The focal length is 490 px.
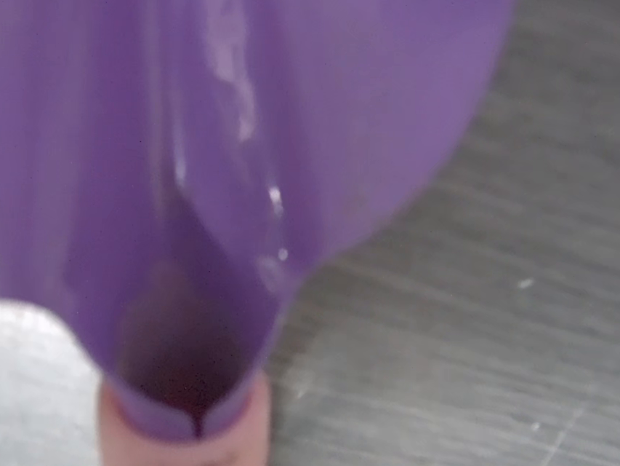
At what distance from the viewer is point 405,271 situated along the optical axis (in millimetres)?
90

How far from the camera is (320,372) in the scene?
98 mm

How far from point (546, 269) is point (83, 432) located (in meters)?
0.094

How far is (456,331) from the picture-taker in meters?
0.097

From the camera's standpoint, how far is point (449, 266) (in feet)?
0.296

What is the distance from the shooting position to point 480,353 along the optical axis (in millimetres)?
100

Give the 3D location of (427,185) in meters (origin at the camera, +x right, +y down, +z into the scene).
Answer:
(0.017, -0.007, 0.083)

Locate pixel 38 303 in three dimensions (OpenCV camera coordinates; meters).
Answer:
(-0.050, 0.012, 0.081)

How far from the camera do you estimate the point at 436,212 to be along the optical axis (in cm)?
8.5

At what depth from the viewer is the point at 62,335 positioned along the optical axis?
8.7 centimetres

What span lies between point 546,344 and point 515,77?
0.048 metres

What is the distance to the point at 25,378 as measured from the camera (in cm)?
9.0

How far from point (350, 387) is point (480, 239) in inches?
1.43

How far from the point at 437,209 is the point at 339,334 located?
28mm

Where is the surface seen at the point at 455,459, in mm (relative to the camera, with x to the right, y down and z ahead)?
(29, 45, 113)

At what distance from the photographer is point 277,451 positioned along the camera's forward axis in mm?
107
